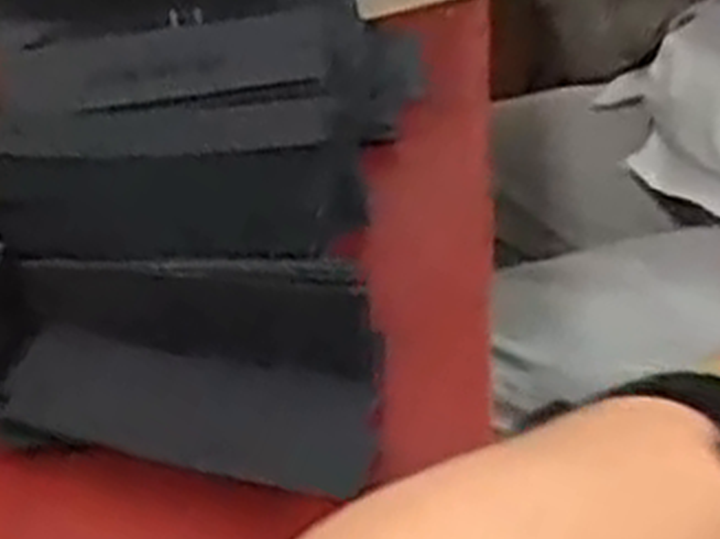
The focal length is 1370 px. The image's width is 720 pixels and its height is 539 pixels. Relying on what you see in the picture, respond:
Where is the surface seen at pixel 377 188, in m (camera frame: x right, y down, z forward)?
(0.007, -0.034, 0.596)

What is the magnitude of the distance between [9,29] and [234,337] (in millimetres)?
188

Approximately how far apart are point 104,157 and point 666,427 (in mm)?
283

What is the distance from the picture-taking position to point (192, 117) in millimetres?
516

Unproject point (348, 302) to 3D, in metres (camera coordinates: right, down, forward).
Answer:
(-0.004, 0.011, 0.472)

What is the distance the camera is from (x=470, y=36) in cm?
72.1

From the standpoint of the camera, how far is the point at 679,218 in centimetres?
106.7

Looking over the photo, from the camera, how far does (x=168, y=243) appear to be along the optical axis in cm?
50.5

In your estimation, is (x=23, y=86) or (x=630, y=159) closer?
(x=23, y=86)

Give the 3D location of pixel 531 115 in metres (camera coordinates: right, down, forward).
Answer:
(0.144, -0.130, 1.203)

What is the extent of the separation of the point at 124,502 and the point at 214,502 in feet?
0.094

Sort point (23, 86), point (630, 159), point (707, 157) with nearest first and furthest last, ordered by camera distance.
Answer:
1. point (23, 86)
2. point (707, 157)
3. point (630, 159)

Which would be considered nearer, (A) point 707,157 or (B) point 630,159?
(A) point 707,157

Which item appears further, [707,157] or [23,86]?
[707,157]

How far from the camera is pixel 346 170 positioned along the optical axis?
0.523m

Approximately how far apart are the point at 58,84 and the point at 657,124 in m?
0.665

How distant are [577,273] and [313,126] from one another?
49.2cm

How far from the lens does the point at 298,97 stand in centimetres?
53.4

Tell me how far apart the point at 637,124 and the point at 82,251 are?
0.701m

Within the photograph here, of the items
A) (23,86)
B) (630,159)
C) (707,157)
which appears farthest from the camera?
(630,159)

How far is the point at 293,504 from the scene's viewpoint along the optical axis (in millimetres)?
414

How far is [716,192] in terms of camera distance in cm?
99.6

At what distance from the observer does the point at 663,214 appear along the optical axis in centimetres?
108.1
